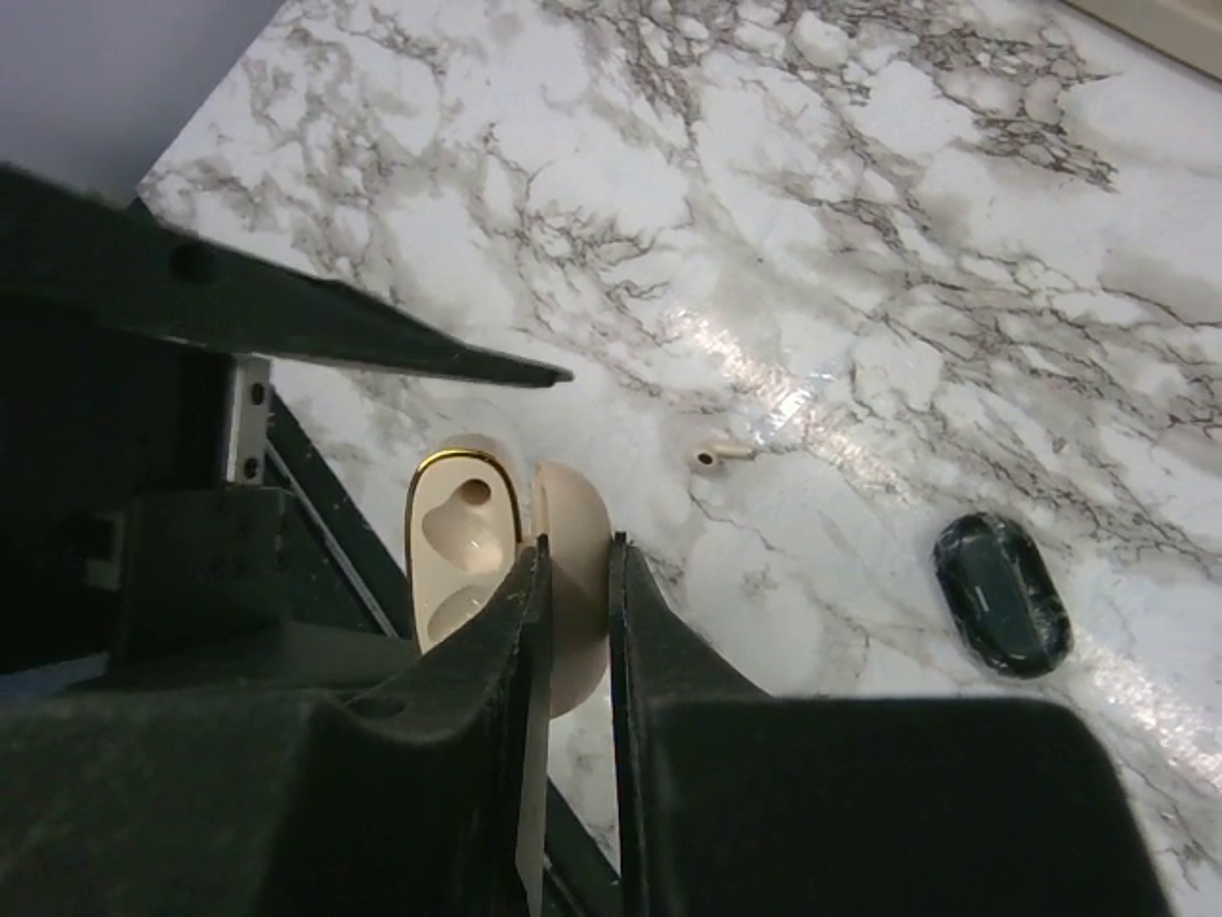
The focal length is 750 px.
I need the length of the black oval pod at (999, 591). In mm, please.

~65 millimeters.

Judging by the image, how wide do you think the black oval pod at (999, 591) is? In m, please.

~0.039 meters.

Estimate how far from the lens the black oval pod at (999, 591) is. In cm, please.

~29.0 centimeters.

